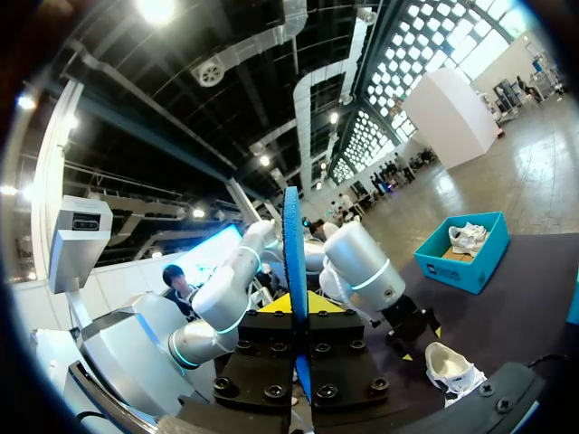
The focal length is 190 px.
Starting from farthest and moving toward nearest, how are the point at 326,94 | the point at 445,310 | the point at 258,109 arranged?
the point at 326,94 → the point at 258,109 → the point at 445,310

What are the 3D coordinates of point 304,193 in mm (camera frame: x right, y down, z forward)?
(84, -1098, 7345)

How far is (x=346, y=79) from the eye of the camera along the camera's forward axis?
4.758 metres

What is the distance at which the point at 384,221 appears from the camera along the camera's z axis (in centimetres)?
508.8

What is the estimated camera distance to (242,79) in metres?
3.373

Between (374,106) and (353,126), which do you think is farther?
(353,126)

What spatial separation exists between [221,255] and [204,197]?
5.225 m

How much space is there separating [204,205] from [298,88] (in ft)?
16.810

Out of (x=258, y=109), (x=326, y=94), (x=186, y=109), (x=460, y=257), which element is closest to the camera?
(x=460, y=257)

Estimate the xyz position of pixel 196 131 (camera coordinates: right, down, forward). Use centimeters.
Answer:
(-275.4, -237.1, 402.1)

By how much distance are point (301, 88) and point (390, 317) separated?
18.567 ft

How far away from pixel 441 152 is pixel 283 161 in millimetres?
5947

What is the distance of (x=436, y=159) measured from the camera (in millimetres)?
5511

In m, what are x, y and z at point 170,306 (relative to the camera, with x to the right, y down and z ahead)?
(-0.419, 0.267, 0.457)

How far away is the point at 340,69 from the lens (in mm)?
4167

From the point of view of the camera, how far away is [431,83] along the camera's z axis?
3.068m

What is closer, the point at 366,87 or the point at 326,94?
the point at 326,94

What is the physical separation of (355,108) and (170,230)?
8.514m

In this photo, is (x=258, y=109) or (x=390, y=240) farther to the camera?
(x=258, y=109)

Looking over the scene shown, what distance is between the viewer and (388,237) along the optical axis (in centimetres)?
387.6

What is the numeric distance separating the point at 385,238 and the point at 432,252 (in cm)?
341.2

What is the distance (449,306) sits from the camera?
18.86 inches

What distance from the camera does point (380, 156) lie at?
283.58 inches
